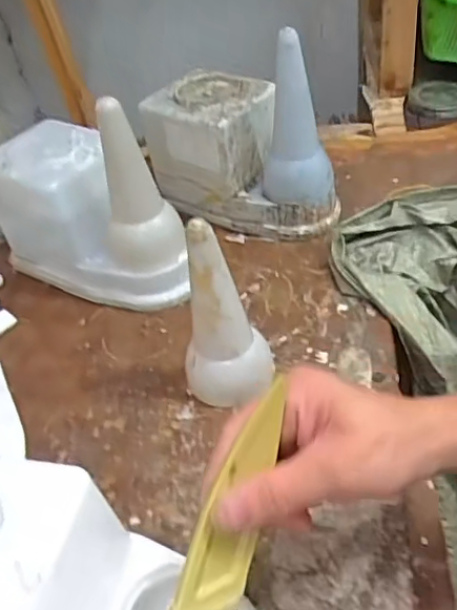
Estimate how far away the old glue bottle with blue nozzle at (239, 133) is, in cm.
61.6
